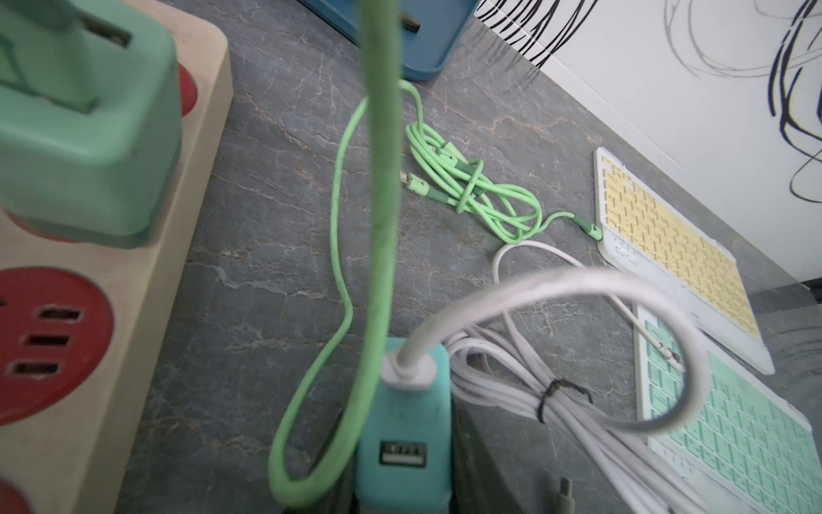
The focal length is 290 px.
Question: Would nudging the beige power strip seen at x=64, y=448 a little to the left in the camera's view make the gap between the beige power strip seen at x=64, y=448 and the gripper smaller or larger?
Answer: larger

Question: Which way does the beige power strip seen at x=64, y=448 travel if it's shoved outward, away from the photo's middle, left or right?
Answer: left

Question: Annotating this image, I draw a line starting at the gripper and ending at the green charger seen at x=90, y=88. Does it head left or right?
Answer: left

